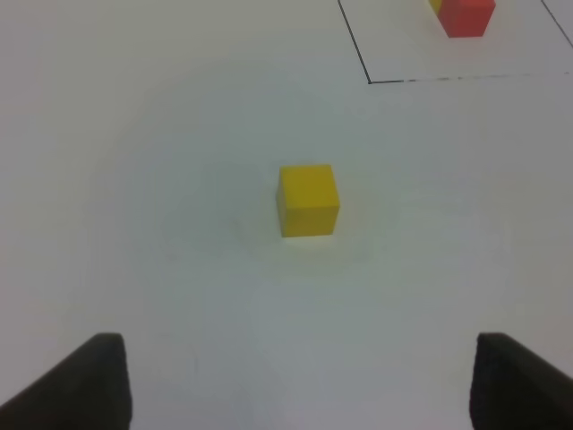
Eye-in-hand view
Question: Tell me the distance from the camera to the spot at pixel (255, 178).
a. 270 mm
b. 454 mm
Answer: b. 454 mm

Question: Tell me if the spot at pixel (95, 56) is beyond 300 mm from the camera.
a. Yes
b. No
Answer: a. Yes

Question: Which sits further from the lens, the spot at pixel (76, 72) or the spot at pixel (472, 404)?
a. the spot at pixel (76, 72)
b. the spot at pixel (472, 404)
Answer: a. the spot at pixel (76, 72)

Question: Which has the larger depth value, the spot at pixel (536, 99) or the spot at pixel (543, 193)?
a. the spot at pixel (543, 193)
b. the spot at pixel (536, 99)
Answer: b. the spot at pixel (536, 99)

Question: Quick one: depth of the spot at pixel (244, 220)?
a. 1734 mm
b. 427 mm
c. 861 mm
d. 3493 mm
Answer: b. 427 mm

